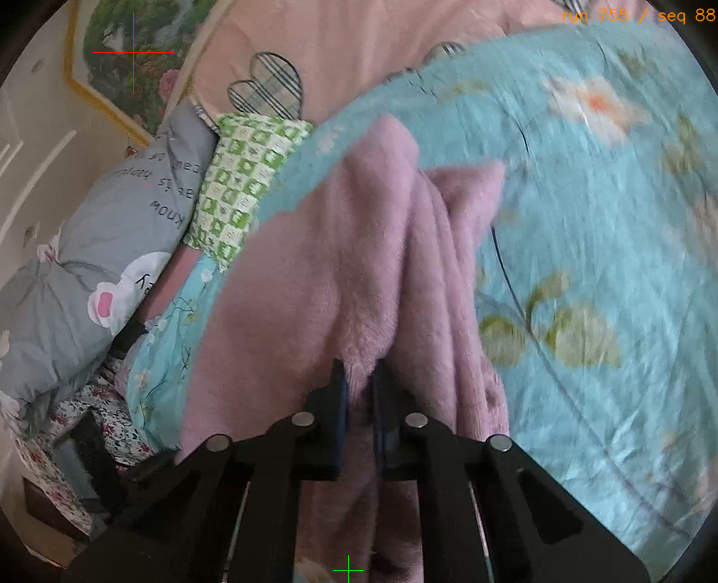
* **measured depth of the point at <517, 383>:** 11.0 cm
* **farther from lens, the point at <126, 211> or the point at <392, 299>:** the point at <126, 211>
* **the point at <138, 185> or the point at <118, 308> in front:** the point at <118, 308>
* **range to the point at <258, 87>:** 42.4 cm
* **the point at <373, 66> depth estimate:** 34.0 cm
